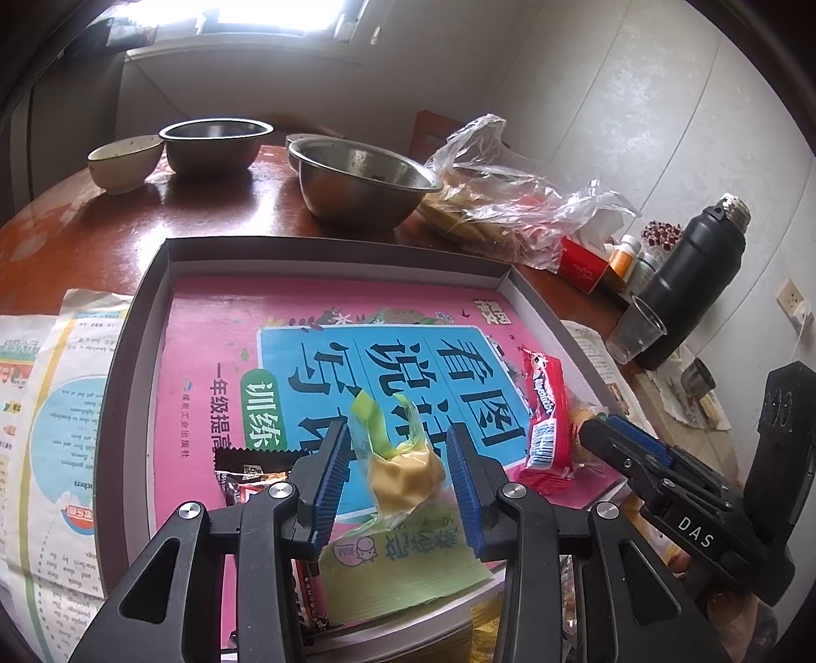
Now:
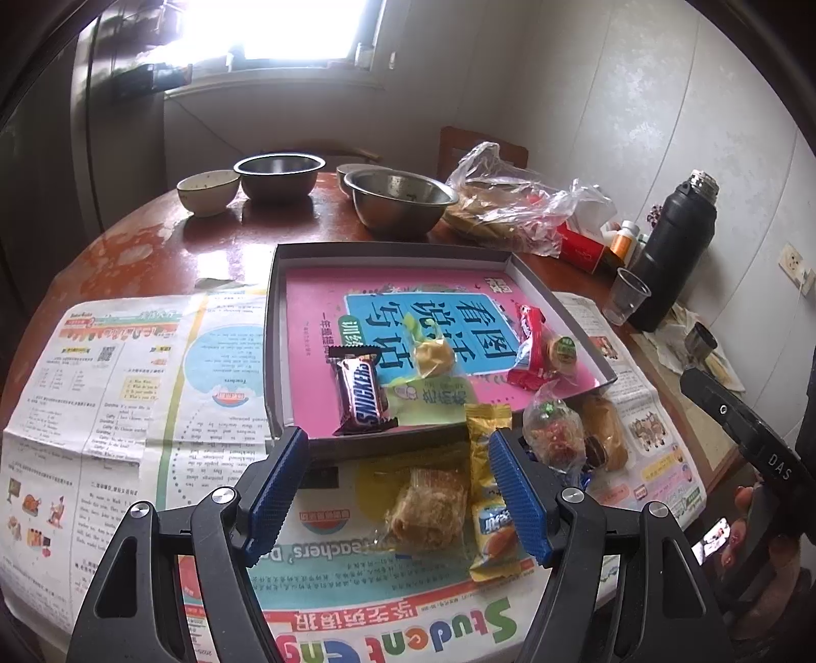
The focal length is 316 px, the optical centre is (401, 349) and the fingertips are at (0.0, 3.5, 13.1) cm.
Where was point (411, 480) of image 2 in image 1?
out of view
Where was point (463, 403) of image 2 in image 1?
[452, 544]
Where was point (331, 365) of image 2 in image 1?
[220, 486]
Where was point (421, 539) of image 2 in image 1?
out of view
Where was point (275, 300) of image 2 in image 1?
[144, 339]
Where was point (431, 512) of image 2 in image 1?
out of view
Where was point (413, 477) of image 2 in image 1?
out of view
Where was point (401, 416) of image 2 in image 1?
[350, 605]
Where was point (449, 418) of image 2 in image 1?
[432, 586]
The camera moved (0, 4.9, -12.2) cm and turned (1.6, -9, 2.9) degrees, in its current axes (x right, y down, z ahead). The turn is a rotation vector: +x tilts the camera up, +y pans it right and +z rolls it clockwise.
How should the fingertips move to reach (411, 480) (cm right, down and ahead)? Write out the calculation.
Match in image 1: out of view, so can't triangulate
Estimated depth ≈ 17.0 cm
Right of the camera ≈ 0.5 cm
Down from the camera ≈ 7.5 cm
From the fingertips = (right, down, depth) - fingertips = (0.5, 7.5, 17.0) - (0.0, 3.5, 13.1) = (0.5, 4.0, 3.9) cm
Would the fingertips close on that exact spot? no
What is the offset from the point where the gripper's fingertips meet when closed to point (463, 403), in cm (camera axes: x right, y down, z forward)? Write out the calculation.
Match in image 1: (452, 544)
Lens distortion: too large to triangulate
Estimated depth ≈ 23.7 cm
Right of the camera = (x - centre x) × depth / focal length = (463 - 401) × 23.7 / 316 = 4.6 cm
Down from the camera = (y - centre y) × depth / focal length = (403 - 349) × 23.7 / 316 = 4.0 cm
From the fingertips = (right, down, depth) - fingertips = (4.6, 4.0, 23.7) - (0.0, 3.5, 13.1) = (4.6, 0.5, 10.6) cm
Would the fingertips close on that exact spot? no
